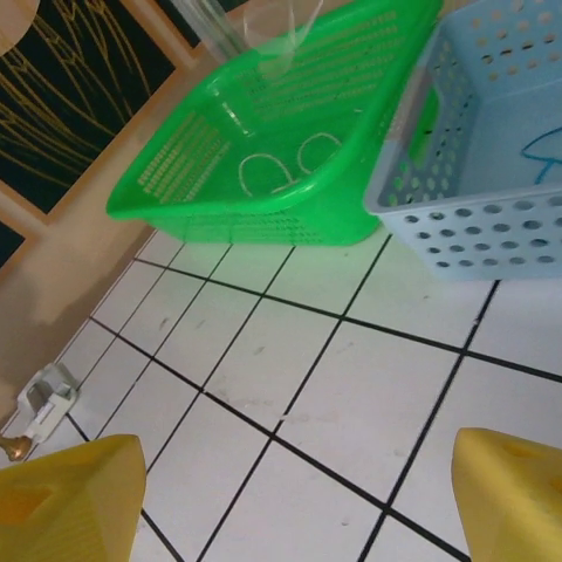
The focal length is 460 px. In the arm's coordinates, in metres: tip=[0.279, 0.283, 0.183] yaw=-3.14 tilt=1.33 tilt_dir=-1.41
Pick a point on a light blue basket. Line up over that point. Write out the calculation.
Light blue basket: at (511, 69)
Going straight down, the gripper lands: below the image
Gap right in the image ~ 0.128 m
Gap up in the image ~ 0.342 m
Image right, in the arm's axes = (cos(yaw), sin(yaw)) = (cos(-3.14), sin(-3.14)) = (-1.000, -0.002)
Image up, in the arm's axes = (-sin(yaw), cos(yaw)) = (0.002, -1.000)
Move = gap right * image right + gap up * image up = 0.128 * (-1.000, -0.002) + 0.342 * (0.002, -1.000) = (-0.127, -0.342) m
Goal = tip + move = (0.279, 0.283) + (-0.127, -0.342) = (0.152, -0.059) m
Distance to move = sqrt((-0.127)**2 + (-0.342)**2) = 0.365 m
Lined up before moving (within 0.02 m)? 0.365 >= 0.02, so no
